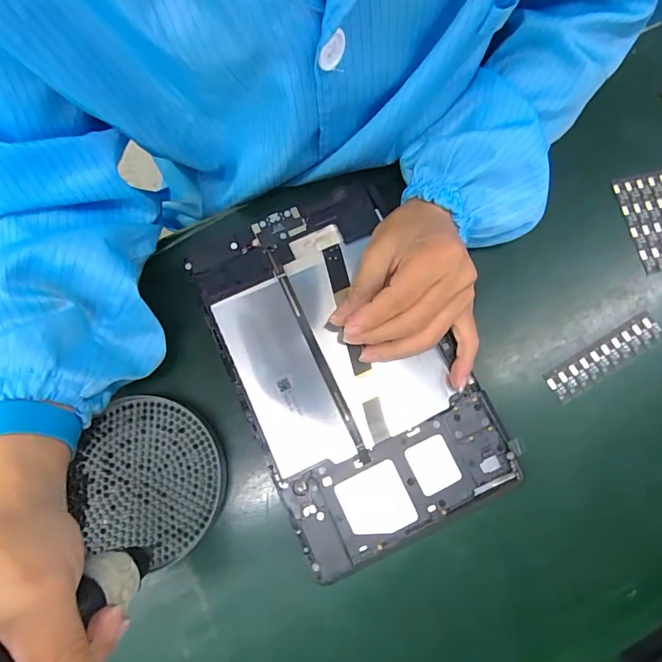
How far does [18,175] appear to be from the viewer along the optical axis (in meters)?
0.260

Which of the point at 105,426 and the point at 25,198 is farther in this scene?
the point at 105,426

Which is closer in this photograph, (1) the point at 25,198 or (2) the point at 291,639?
(1) the point at 25,198

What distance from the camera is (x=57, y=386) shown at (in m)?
0.252

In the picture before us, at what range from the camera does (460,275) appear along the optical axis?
267mm

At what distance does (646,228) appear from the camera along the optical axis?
353mm

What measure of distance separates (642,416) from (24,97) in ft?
1.504

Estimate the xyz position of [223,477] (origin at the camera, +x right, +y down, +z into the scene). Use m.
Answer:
(-0.077, 0.105, 0.316)

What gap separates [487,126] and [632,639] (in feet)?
1.182

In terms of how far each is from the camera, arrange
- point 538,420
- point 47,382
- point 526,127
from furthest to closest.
point 538,420 → point 526,127 → point 47,382

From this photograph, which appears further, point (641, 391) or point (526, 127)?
point (641, 391)

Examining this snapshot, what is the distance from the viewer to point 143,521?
1.003 feet

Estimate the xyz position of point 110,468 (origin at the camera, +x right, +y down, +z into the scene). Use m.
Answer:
(-0.155, 0.097, 0.314)

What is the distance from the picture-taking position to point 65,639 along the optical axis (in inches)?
6.90

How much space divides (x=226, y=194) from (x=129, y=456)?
0.705ft

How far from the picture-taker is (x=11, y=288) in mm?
257

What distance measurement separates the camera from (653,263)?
34.7cm

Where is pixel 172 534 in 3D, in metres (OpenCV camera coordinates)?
(-0.108, 0.139, 0.304)

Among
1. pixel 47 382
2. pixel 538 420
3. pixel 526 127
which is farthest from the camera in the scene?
pixel 538 420

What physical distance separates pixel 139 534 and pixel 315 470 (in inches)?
5.11

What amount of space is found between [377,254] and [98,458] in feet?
0.798

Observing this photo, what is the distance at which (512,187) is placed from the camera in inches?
12.18

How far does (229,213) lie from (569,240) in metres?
0.283
